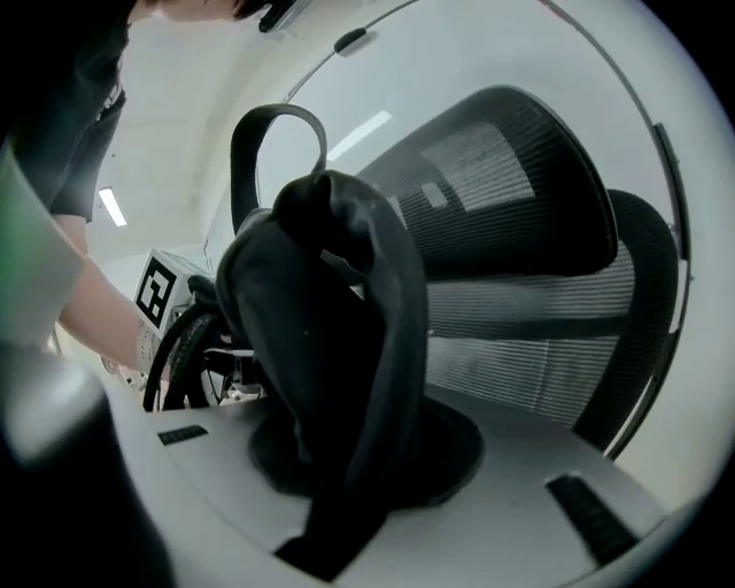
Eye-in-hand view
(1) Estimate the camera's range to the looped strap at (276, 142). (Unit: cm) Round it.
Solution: 54 centimeters
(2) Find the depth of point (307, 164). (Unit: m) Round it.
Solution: 0.46 meters
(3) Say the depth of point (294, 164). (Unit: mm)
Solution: 503 millimeters
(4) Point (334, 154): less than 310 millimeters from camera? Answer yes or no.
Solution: no
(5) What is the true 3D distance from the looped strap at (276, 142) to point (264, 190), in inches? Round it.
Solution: 9 inches
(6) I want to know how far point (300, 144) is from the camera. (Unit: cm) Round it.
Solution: 46 centimeters
